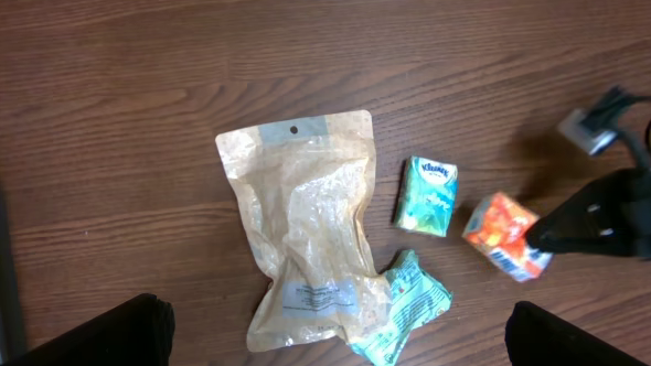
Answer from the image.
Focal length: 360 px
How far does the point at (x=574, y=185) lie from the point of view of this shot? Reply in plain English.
Approximately 39.3 cm.
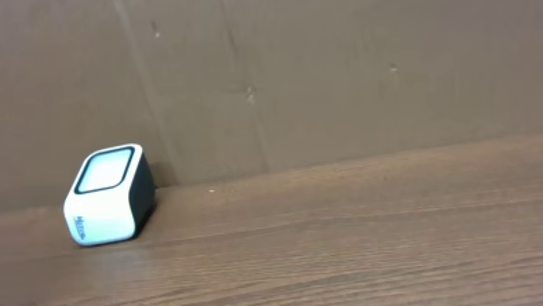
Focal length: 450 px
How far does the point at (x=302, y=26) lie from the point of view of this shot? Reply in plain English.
Approximately 57.3 cm.
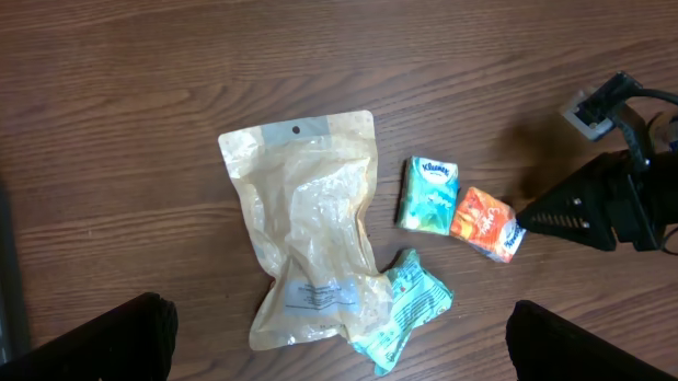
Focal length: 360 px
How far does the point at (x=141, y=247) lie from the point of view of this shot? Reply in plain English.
Approximately 36.4 cm.
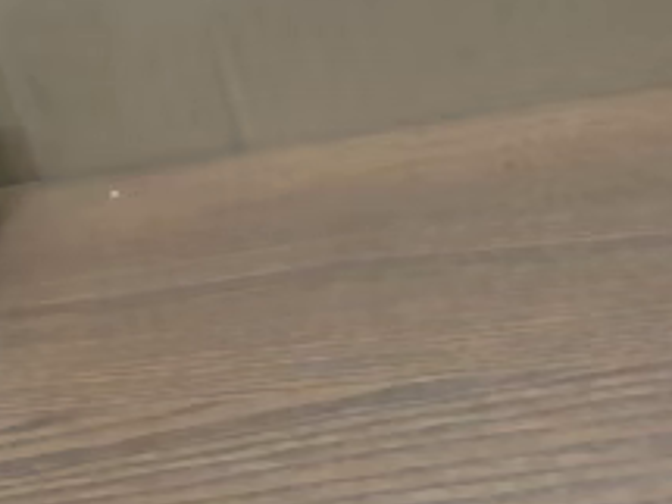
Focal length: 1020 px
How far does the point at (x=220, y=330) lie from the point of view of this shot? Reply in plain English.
Approximately 47.8 cm.
